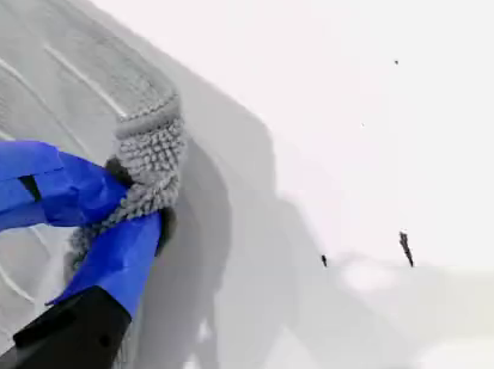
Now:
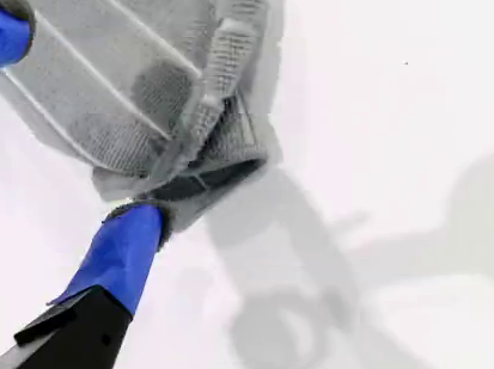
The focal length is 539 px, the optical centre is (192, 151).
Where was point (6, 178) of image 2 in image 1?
out of view
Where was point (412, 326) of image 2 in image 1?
out of view
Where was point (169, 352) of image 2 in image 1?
out of view
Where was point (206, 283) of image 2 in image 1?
out of view
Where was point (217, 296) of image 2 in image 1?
out of view
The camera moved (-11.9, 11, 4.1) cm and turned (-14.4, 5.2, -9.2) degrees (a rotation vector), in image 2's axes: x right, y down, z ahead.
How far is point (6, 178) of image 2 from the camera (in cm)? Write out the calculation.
Match in image 1: out of view, so can't triangulate
Estimated depth ≈ 27.0 cm
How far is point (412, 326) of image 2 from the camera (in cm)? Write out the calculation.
Match in image 1: out of view, so can't triangulate
Estimated depth ≈ 19.3 cm
